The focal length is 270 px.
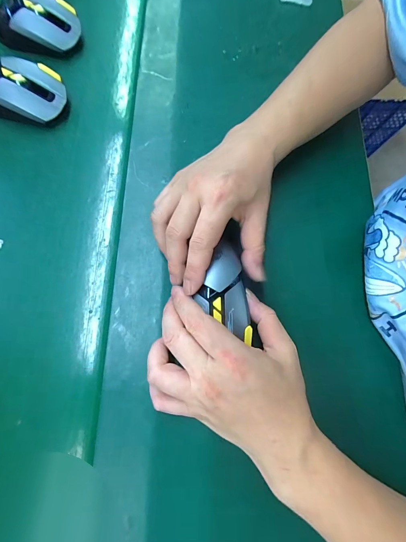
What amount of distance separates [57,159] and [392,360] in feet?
1.431

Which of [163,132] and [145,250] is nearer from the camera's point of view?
[145,250]

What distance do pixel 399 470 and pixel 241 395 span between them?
0.167 m

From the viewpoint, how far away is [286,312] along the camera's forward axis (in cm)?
26.5

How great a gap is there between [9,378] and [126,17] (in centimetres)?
49.5

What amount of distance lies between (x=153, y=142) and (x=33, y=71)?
162 mm

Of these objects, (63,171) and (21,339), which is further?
(63,171)

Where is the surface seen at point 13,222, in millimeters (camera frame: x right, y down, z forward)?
(-210, -54, 288)

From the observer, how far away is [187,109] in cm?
33.3

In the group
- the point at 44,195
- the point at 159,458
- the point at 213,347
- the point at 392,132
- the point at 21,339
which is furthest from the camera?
the point at 392,132

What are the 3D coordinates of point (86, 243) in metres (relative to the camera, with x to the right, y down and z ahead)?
(-0.127, -0.030, 0.288)

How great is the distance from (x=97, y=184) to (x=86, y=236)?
0.218 ft

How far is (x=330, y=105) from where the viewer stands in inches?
11.59

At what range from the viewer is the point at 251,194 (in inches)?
9.61

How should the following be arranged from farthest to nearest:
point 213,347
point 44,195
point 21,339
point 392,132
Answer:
point 392,132
point 44,195
point 21,339
point 213,347

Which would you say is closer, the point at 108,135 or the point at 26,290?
the point at 26,290

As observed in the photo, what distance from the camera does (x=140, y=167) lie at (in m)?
0.305

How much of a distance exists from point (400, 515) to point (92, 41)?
0.589 meters

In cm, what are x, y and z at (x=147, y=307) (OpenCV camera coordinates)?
(-5.6, 3.6, 27.0)

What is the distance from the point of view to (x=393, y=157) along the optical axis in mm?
1150

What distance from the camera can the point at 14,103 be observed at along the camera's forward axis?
295 millimetres

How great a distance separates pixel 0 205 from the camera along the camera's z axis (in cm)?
29.1

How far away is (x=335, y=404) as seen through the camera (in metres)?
0.248
